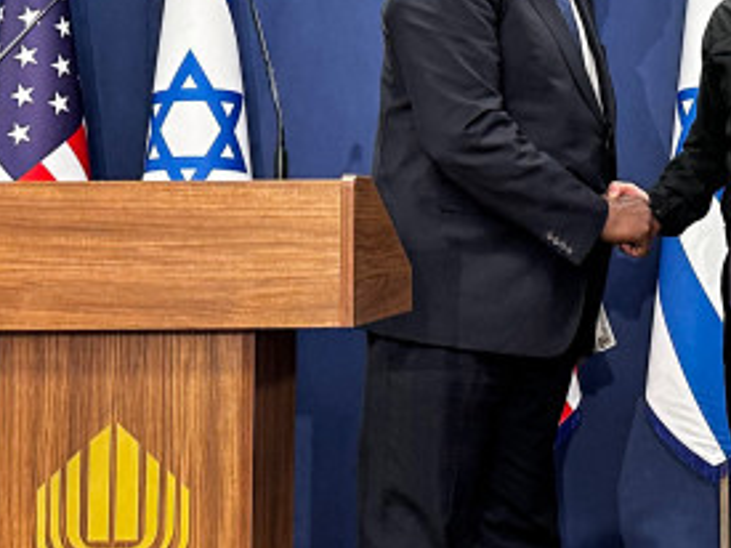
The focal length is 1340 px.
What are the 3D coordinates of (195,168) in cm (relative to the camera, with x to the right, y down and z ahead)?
(-44, -28, 360)

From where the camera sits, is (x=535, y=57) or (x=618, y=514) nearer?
(x=535, y=57)

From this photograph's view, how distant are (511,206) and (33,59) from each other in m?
2.01

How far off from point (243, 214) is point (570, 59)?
2.62ft

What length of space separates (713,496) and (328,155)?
1469 mm

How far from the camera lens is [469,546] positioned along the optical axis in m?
2.28

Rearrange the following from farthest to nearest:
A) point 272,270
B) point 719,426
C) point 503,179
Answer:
point 719,426
point 503,179
point 272,270

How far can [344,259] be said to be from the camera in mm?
1669

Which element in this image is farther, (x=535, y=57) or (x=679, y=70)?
(x=679, y=70)

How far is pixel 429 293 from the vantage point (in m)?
2.15

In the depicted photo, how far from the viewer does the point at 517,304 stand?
2151mm

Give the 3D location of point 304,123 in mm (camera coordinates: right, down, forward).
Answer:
(-171, -430, 3895)

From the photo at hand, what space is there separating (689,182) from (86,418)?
51.5 inches

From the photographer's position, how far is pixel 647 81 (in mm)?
3769

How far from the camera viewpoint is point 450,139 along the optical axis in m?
2.09

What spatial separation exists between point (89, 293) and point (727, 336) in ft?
4.03

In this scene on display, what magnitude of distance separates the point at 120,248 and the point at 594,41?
108cm

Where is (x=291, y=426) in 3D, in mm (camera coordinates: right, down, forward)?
(-112, 235, 2094)

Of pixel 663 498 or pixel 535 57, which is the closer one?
pixel 535 57

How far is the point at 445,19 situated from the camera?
2135mm

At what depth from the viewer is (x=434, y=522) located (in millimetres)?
2104

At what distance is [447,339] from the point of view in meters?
2.14

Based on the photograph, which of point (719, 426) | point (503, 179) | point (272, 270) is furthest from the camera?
point (719, 426)
